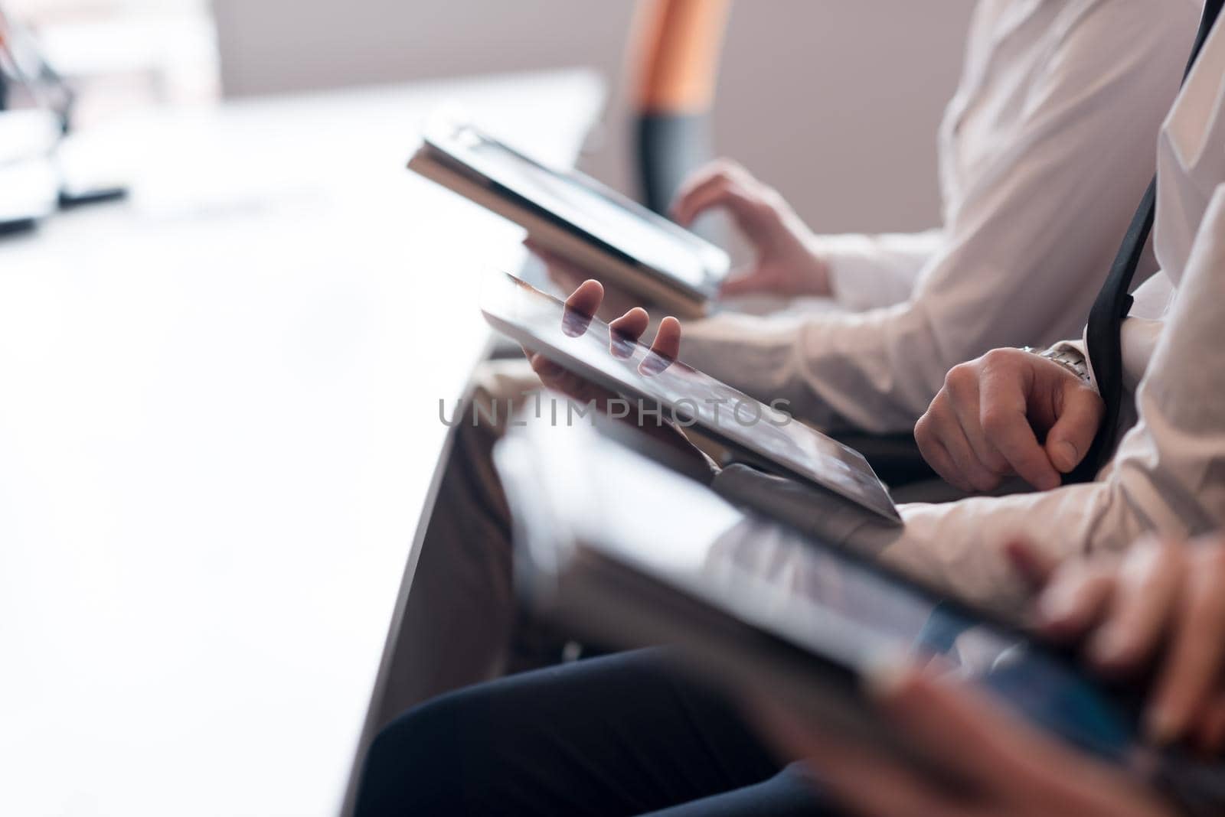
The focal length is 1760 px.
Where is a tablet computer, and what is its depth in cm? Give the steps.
Pixel: (684, 394)
Opposite edges: (485, 295), (900, 519)
Size in pixels = sqrt((900 - 485)^2 + (519 - 295)^2) = 472 px
True size: about 22.0 cm
Depth = focal length * true size / size in pixels = 1760 * 22.0 / 472 = 82.0 cm
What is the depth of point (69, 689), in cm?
71.0
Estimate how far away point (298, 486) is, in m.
0.867
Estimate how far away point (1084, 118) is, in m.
1.131
